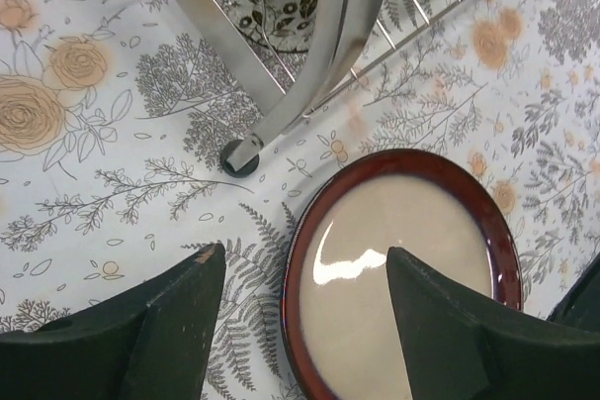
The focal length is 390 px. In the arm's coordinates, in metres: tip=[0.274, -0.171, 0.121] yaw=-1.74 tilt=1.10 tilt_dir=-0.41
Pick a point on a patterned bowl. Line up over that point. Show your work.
Patterned bowl: pixel (282, 20)
Where the gripper would land: (238, 262)
Error right in the picture ≈ 0.006 m
Error up in the picture ≈ 0.132 m
Picture right, in the arm's axes = (cos(yaw), sin(yaw)) = (cos(-1.74), sin(-1.74)) = (-0.168, -0.986)
Picture up, in the arm's axes = (-sin(yaw), cos(yaw)) = (0.986, -0.168)
Move = error right · picture right + error up · picture up = 0.006 · (-0.168, -0.986) + 0.132 · (0.986, -0.168) = (0.129, -0.028) m
Goal = tip + move = (0.274, -0.171) + (0.129, -0.028) = (0.403, -0.199) m
Distance to move = √(0.129² + (-0.028)²) = 0.132 m
Lined up already (within 0.02 m)? 0.132 ≥ 0.02, so no
